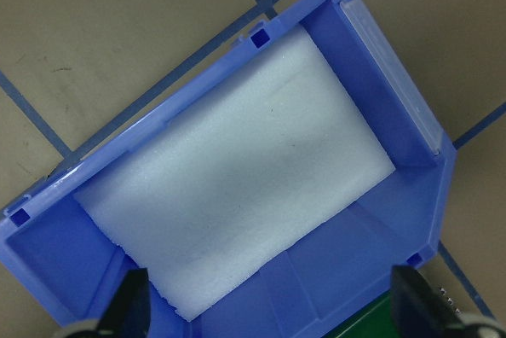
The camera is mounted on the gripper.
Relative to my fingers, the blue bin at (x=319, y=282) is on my right.
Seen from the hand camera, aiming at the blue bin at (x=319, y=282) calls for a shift down.
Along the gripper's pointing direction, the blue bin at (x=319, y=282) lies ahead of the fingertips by 6 in.
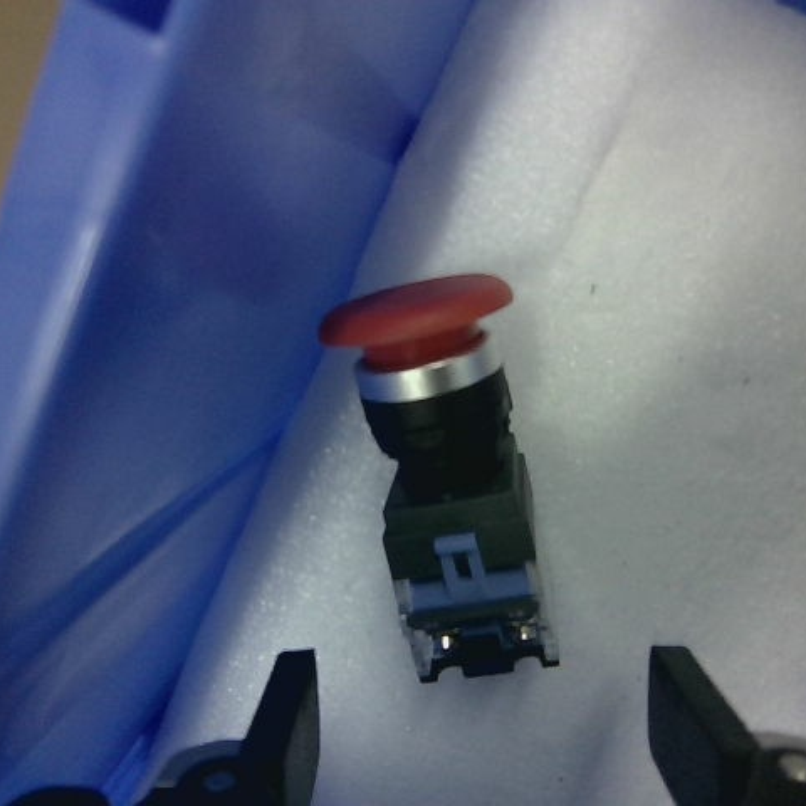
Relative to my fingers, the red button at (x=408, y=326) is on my left.
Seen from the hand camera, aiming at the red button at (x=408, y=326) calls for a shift up.
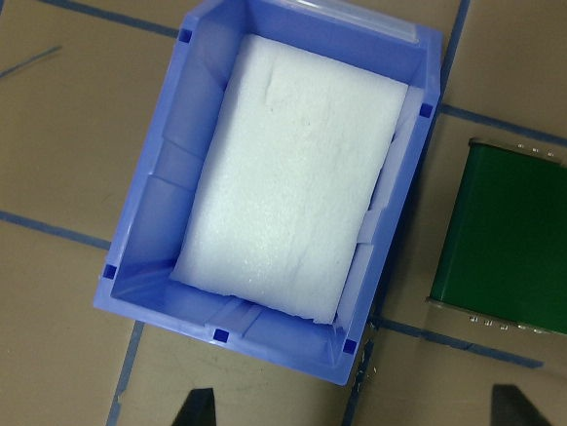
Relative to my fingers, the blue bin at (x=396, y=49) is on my right.
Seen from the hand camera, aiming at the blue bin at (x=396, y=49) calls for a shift up.
